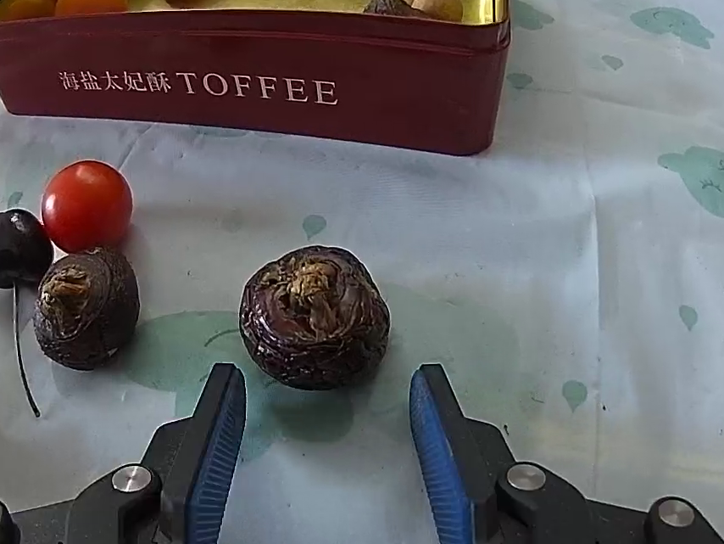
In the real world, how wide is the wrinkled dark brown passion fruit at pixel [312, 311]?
34 mm.

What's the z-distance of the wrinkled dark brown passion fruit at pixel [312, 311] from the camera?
118 mm.

